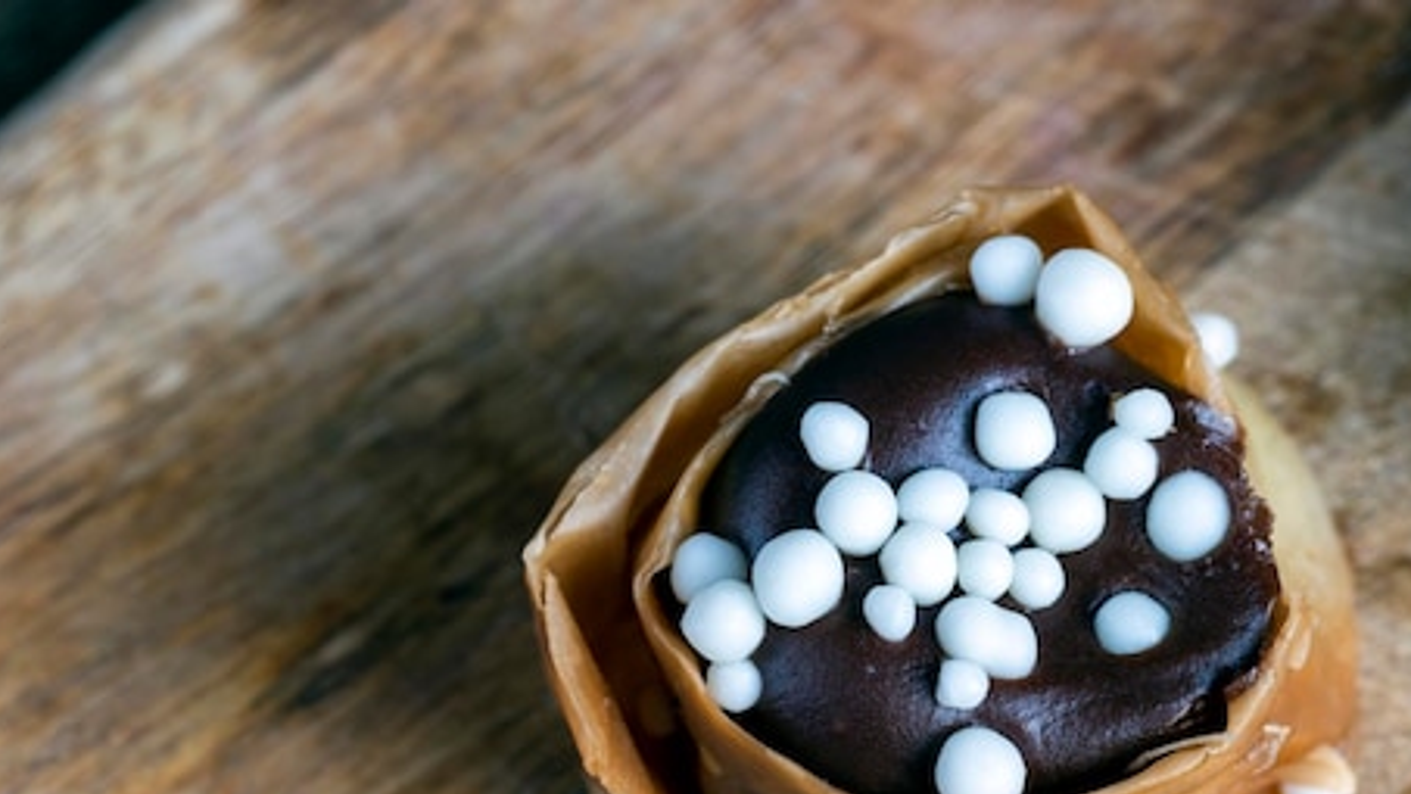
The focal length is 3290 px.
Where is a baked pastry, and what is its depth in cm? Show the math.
Position in the image: (951, 602)
Endpoints: (559, 689), (1325, 521)
Size in pixels = √((1325 − 559)² + (689 − 521)²) = 784 px
Physical size ≈ 6.1 cm
Distance = focal length × physical size ÷ size in pixels = 3290 × 6.1 ÷ 784 = 25.6 cm
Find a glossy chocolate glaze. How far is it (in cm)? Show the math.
Position in the image: (1069, 680)
Endpoints: (739, 443), (1238, 680)
Size in pixels = √((1238 − 739)² + (680 − 443)²) = 552 px
Physical size ≈ 4.2 cm
Distance = focal length × physical size ÷ size in pixels = 3290 × 4.2 ÷ 552 = 25.0 cm
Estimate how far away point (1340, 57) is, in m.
0.307
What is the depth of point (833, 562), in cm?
25.1
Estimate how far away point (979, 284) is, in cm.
26.1
